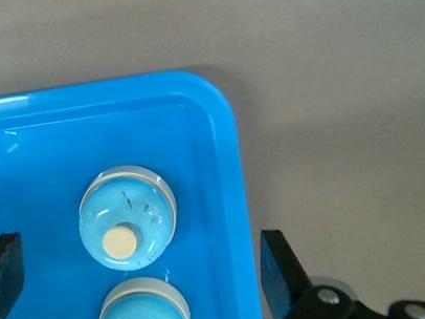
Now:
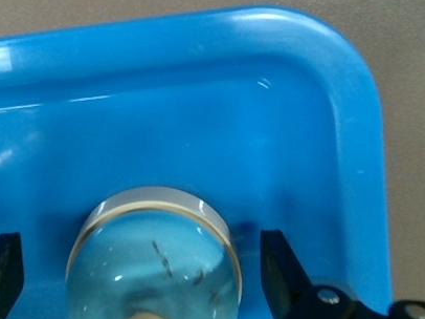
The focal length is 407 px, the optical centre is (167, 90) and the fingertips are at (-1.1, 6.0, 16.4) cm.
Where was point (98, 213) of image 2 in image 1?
[97, 179]
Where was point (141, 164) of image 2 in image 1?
[120, 151]
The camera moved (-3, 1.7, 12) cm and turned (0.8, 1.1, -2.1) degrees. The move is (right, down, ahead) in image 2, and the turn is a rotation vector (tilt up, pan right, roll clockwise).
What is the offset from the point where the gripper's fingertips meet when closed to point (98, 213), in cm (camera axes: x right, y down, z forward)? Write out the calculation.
Match in image 1: (97, 179)
Lens distortion: small
Corrected for the turn = (97, 179) rotated by (-0.8, -1.1, 2.1) degrees = (85, 183)
Shift in y = 183 - 213 = -30 px
Pixels from centre = 183 - 90 = 93 px
Depth = (focal length * move down - pixels from centre * move ahead) / shift = (407 * 1.7 - 93 * 12) / (-30) = (691.9 - 1116) / (-30) = -424.1 / (-30) = 14.1 cm
Right of the camera = (x - centre x) * depth / focal length = (98 - 167) * 14.1 / 407 = -2.4 cm
Down from the camera = (y - centre y) * depth / focal length = (213 - 90) * 14.1 / 407 = 4.3 cm
Offset = (right, down, depth) - fingertips = (-2.4, 4.3, 14.1) - (-1.1, 6.0, 16.4) = (-1.3, -1.7, -2.3) cm
Is that point where the fingertips would close? no
